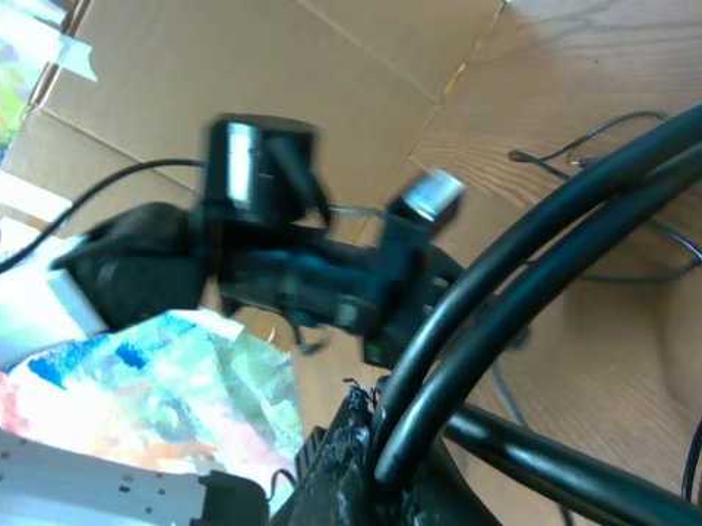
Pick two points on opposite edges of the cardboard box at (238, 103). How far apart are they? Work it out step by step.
Physical span ≈ 70.8 cm
Edge pixels: (32, 103), (439, 103)
Span in pixels = 439 − 32 = 407 px
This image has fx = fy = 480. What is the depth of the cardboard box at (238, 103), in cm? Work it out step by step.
Distance = focal length × physical span ÷ span in pixels = 480 × 70.8 ÷ 407 = 83.5 cm
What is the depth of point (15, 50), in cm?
74.9
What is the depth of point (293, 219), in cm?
29.4
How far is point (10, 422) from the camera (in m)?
0.952
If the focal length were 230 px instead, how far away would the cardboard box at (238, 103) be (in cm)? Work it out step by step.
Distance = focal length × physical span ÷ span in pixels = 230 × 70.8 ÷ 407 = 40.0 cm
